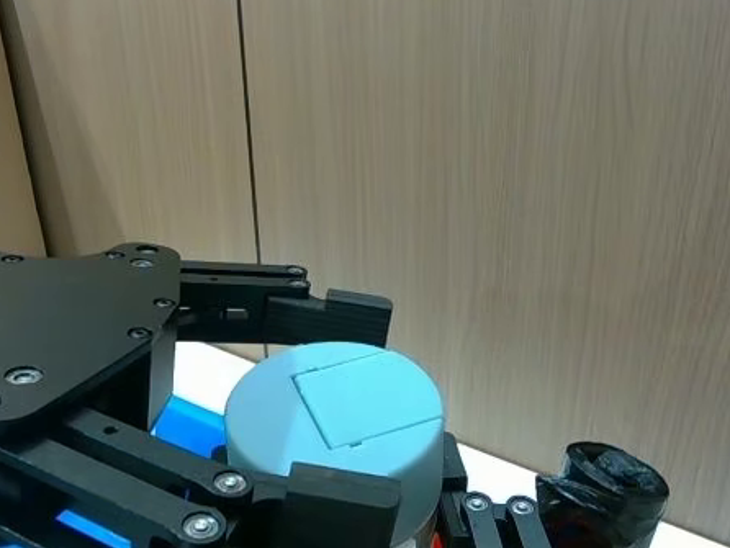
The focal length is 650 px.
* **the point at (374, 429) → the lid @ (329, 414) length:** 9 millimetres.
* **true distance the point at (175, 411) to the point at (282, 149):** 254 millimetres.
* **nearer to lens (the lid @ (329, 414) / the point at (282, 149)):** The lid @ (329, 414).
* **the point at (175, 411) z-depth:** 519 millimetres.
